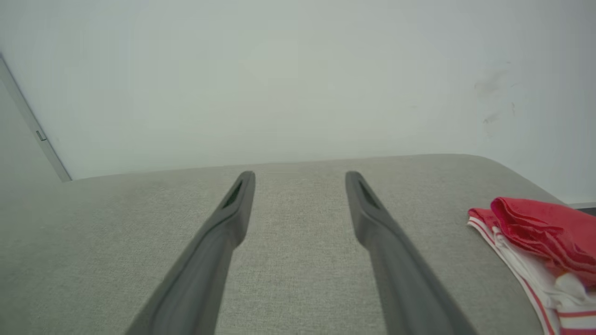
When the spot at (258, 211) and the garment near (535, 232) are compared by distance to the camera, the closer is the garment near (535, 232).
Between the spot at (101, 14) and the spot at (84, 298), the one lying at greater depth is the spot at (101, 14).
The spot at (78, 163) lies at roughly 0.82 metres from the camera.
In camera coordinates, the spot at (50, 287) has a depth of 0.26 metres.
Measured in 3D, the distance from the spot at (84, 298) to the spot at (78, 163) is 0.83 metres.
Relative to the camera, the spot at (303, 78) sits at a depth of 0.61 metres.
